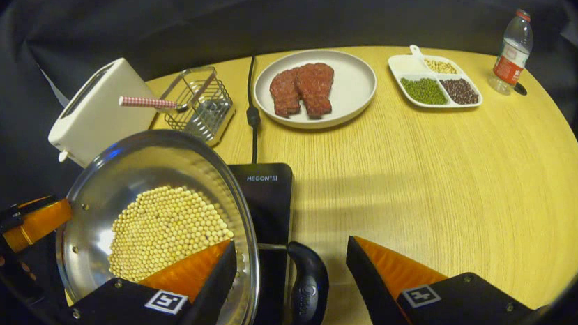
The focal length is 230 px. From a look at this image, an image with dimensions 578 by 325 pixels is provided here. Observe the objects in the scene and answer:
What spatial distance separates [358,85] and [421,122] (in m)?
0.130

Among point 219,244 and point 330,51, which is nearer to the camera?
point 219,244

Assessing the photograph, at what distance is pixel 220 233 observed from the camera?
18.8 centimetres

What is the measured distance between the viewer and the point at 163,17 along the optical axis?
33.6 cm

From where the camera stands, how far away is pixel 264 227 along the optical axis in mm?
203

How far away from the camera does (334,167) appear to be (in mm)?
290

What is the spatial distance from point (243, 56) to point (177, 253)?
491 millimetres

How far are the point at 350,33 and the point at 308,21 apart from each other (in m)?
0.096

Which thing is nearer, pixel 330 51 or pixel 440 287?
pixel 440 287

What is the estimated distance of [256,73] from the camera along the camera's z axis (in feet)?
1.430

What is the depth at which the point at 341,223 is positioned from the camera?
246 millimetres

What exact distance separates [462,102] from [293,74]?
0.305 metres

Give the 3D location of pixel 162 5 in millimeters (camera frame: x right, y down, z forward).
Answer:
(-274, -379, 308)

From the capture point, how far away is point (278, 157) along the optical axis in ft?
1.035

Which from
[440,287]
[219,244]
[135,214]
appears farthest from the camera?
[135,214]

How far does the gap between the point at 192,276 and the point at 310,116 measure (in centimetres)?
29.6

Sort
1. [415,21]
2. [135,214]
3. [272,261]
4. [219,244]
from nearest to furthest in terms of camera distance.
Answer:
[219,244] → [272,261] → [135,214] → [415,21]

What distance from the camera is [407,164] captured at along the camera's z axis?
0.266 metres

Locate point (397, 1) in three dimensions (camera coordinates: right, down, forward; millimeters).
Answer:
(223, -364, 296)

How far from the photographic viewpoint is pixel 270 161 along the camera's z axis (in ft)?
1.030

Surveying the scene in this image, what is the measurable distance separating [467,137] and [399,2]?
1.080ft

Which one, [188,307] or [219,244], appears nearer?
[188,307]

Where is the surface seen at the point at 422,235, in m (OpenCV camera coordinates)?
(0.154, 0.097, 0.212)
